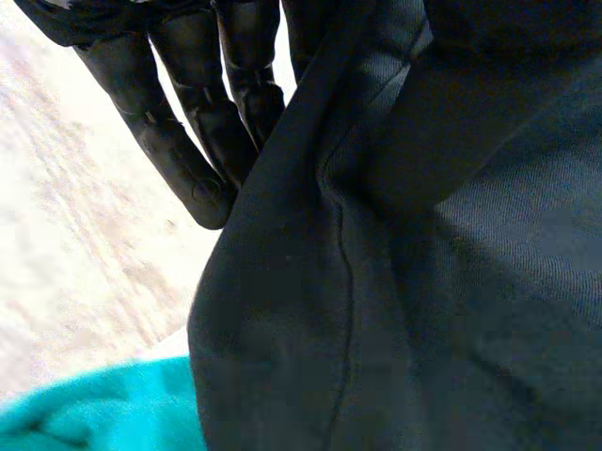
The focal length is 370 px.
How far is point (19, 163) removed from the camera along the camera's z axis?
443mm

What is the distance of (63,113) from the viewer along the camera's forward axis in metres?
0.469

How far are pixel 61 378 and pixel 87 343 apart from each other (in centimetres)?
4.9

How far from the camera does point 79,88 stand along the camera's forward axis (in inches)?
18.88

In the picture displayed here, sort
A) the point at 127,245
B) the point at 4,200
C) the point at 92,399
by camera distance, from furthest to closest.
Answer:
1. the point at 127,245
2. the point at 4,200
3. the point at 92,399

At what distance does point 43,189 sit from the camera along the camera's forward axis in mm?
457

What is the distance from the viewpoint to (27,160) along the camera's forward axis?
17.62 inches

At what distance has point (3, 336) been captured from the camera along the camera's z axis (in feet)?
1.423

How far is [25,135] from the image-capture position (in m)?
0.446

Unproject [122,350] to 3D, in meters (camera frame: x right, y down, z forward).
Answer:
(-0.249, 0.171, 0.511)

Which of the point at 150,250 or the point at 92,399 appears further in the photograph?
the point at 150,250

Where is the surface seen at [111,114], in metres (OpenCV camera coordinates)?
(-0.261, -0.157, 0.502)

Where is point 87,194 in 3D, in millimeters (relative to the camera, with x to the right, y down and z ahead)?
(-283, -46, 485)

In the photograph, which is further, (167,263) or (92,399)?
(167,263)

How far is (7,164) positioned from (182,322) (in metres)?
0.302

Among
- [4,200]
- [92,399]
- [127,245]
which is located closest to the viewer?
[92,399]

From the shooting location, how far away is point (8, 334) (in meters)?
0.437

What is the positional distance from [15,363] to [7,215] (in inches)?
7.01

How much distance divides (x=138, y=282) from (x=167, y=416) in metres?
0.272

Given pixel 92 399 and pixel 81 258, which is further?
pixel 81 258

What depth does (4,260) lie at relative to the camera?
0.434 metres

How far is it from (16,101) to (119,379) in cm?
35.4

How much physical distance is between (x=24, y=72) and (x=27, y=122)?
60mm
